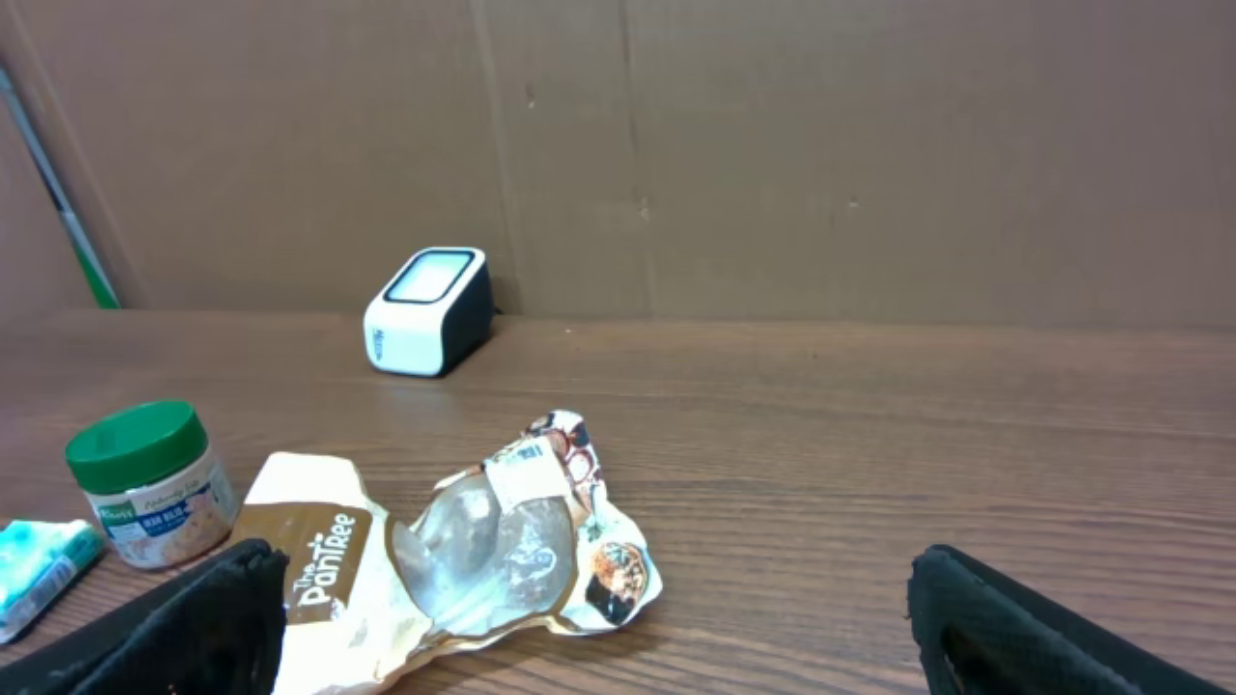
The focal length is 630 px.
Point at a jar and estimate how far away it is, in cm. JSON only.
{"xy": [143, 460], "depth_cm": 35.1}
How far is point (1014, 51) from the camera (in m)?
0.468
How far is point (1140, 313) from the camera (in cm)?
52.1
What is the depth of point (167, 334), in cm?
76.6
